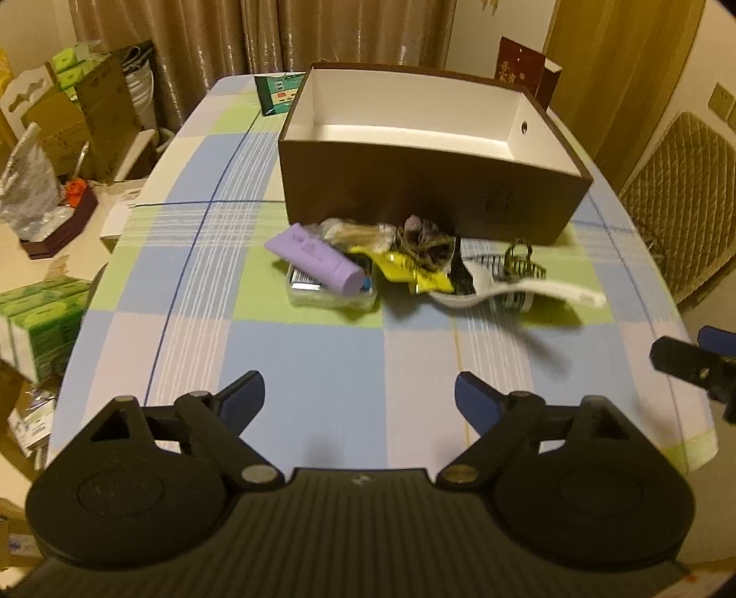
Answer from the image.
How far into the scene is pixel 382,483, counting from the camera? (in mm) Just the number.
58
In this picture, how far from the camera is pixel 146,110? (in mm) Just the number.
1147
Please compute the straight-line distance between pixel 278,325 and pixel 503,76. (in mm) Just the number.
619
